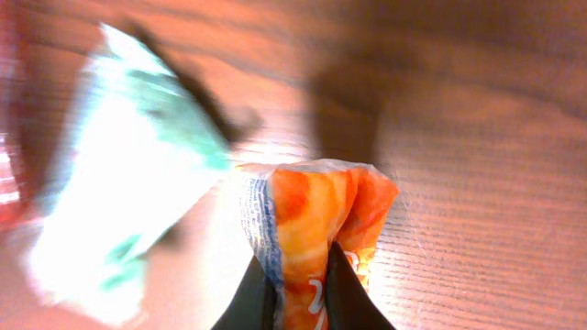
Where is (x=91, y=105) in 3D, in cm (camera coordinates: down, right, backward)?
(-2.8, -9.6, -14.2)

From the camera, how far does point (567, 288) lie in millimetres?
132

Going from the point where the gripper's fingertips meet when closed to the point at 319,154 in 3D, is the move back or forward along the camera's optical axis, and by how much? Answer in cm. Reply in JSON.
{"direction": "forward", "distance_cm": 4.3}

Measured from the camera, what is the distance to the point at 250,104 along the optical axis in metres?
0.138

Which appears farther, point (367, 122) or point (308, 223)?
point (367, 122)

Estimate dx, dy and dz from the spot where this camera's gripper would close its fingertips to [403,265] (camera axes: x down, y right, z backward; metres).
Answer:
(0.015, 0.055, -0.050)

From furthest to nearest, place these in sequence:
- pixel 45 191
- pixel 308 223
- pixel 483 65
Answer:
pixel 45 191 > pixel 483 65 > pixel 308 223

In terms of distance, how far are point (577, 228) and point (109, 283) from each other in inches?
8.38

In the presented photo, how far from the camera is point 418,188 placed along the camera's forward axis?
0.133 meters

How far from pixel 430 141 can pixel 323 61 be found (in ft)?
0.187

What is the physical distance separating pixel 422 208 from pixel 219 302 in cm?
12.6

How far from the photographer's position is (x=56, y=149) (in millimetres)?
168

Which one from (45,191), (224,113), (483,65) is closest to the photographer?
(483,65)

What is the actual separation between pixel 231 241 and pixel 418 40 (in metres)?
0.130

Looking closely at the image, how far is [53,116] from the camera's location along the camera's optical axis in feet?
0.531

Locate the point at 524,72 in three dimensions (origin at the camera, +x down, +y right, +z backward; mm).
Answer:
(-35, 89, -113)

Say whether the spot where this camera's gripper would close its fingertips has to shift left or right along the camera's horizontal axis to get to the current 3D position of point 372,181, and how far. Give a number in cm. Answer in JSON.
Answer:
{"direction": "right", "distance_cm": 2.7}

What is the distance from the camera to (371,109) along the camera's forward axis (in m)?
0.128

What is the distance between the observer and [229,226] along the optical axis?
15.9 cm

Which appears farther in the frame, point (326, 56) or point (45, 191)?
point (45, 191)

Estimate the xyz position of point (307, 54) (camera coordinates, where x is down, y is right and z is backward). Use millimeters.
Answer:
(-47, 7, -127)

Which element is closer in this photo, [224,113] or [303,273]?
[303,273]

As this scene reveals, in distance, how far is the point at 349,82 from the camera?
0.126 meters

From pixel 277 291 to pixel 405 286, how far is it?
3.98 inches

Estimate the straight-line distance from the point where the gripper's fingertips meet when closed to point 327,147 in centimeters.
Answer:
6.1

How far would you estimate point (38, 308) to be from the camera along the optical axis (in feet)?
0.696

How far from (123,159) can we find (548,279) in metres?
0.195
